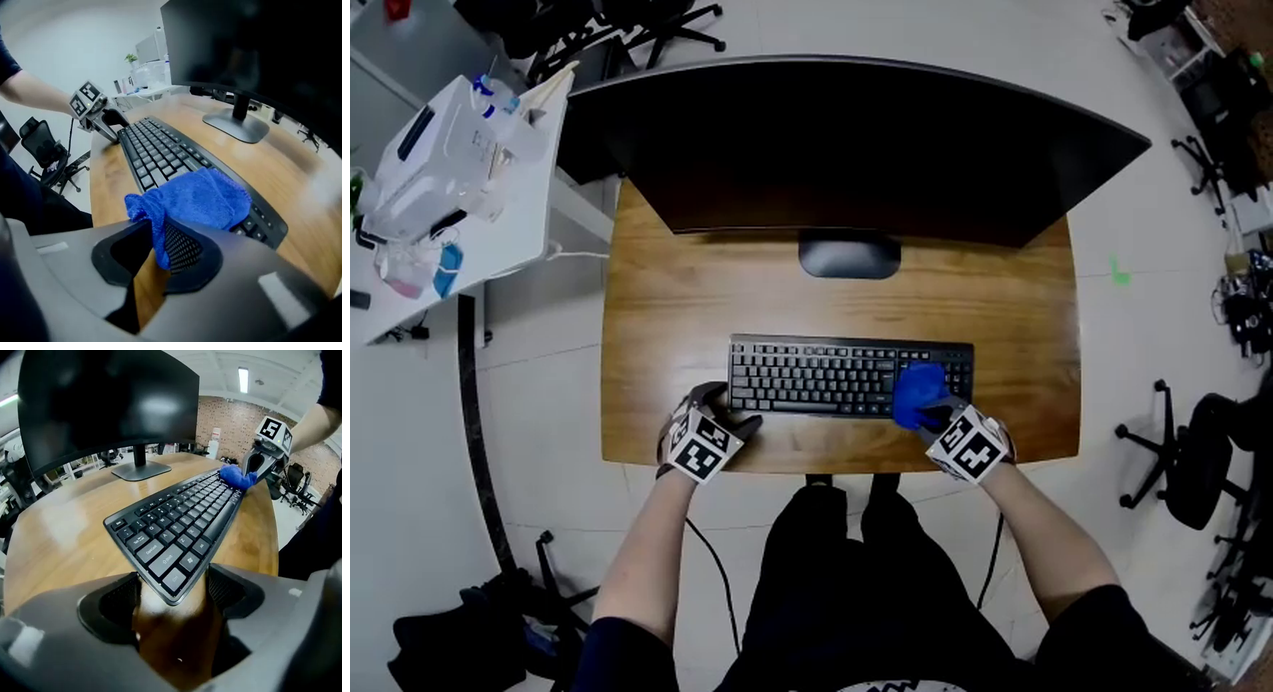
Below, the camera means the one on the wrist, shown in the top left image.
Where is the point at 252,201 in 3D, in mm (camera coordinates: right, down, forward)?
(120, 45, 125)

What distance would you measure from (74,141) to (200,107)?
1.915 meters

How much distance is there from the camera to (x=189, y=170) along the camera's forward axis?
0.160 meters

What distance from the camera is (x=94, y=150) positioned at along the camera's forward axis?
282 mm

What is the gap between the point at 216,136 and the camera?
0.777 feet

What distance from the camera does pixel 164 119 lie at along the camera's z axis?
332 mm

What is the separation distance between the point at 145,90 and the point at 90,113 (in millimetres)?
855

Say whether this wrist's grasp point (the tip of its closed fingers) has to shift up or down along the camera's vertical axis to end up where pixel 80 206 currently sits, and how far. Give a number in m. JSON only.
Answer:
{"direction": "down", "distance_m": 0.395}

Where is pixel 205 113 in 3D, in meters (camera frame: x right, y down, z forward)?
(0.127, -0.204, 0.327)

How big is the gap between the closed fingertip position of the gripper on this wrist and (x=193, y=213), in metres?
0.045

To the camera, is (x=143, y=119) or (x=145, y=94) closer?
(x=143, y=119)

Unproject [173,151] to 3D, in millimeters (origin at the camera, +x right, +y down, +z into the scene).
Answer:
(5, -36, 190)

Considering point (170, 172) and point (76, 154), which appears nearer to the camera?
point (170, 172)

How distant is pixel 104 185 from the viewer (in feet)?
0.600

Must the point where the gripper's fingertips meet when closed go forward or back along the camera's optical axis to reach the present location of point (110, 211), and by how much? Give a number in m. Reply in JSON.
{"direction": "forward", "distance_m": 0.040}

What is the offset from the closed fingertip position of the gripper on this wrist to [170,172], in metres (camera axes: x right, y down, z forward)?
(0.016, -0.047, 0.056)

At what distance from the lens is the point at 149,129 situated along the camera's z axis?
0.857 feet

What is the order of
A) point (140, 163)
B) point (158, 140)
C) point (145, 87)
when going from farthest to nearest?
point (145, 87)
point (158, 140)
point (140, 163)

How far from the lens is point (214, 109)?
348 mm

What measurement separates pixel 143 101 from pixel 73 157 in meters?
1.531

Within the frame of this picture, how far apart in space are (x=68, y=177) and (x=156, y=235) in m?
1.765

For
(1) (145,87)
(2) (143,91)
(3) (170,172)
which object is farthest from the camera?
(1) (145,87)

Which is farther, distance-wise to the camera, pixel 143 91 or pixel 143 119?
pixel 143 91

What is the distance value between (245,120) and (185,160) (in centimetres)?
27.0

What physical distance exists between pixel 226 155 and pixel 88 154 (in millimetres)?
2019

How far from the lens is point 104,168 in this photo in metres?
0.217

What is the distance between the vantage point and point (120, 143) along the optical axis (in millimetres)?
253
